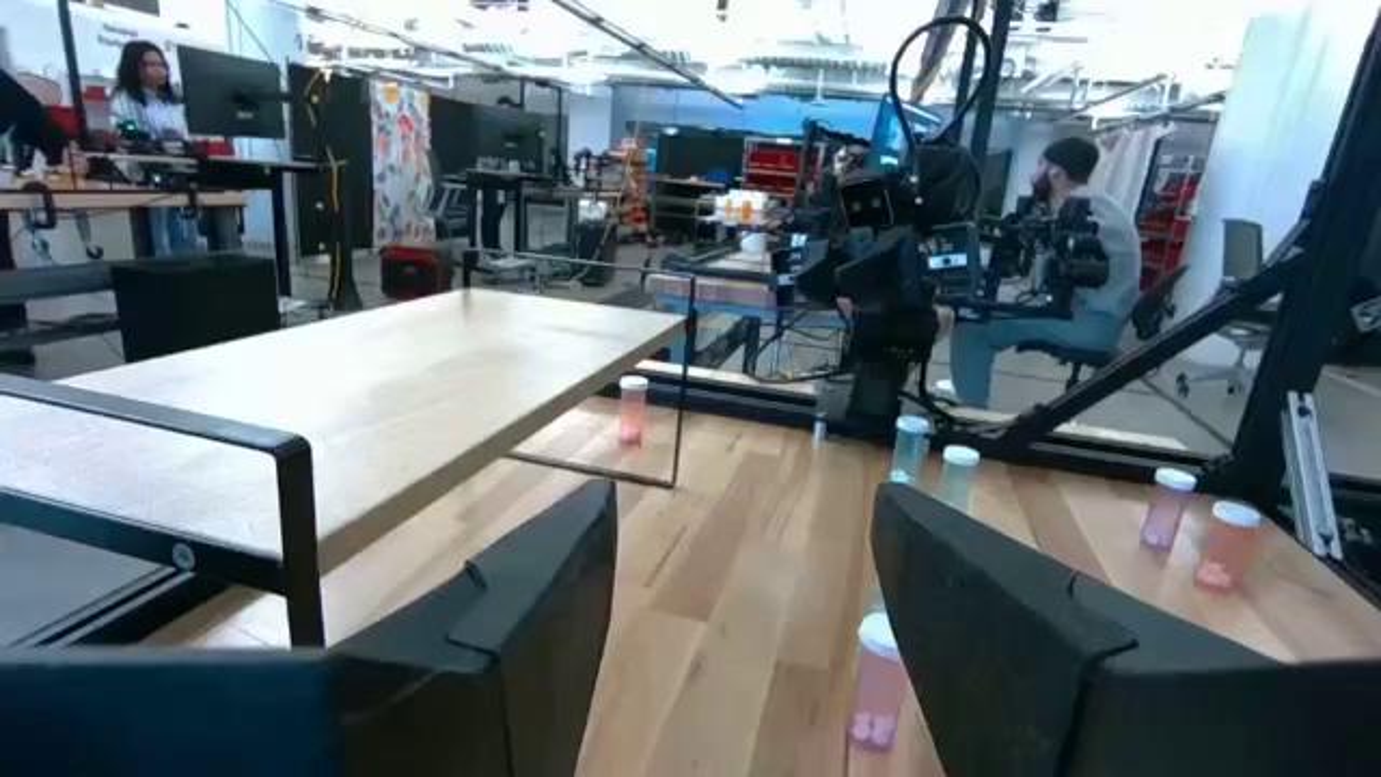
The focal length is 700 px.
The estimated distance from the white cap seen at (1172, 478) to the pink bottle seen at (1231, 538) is 6.9 cm.
